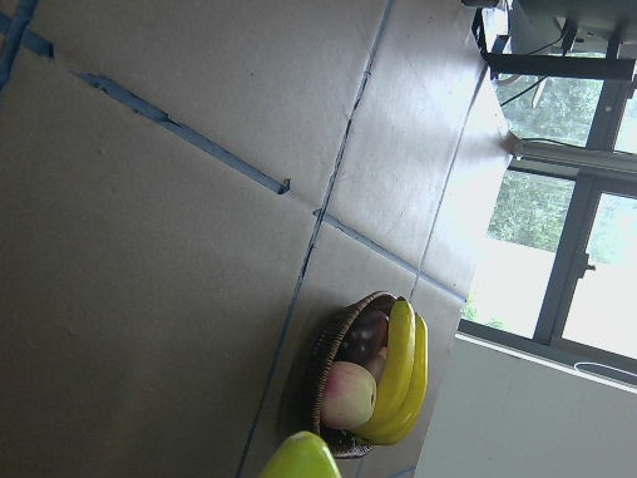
closest to lens, the spot at (87, 447) or the spot at (371, 18)	The spot at (87, 447)
camera range to the spot at (25, 334)	345 mm
camera-to-spot at (174, 28) distance	397 mm
spatial distance the spot at (87, 447) to the spot at (292, 78)	349 mm
3D dist the spot at (122, 52) to the spot at (115, 449)	285 mm
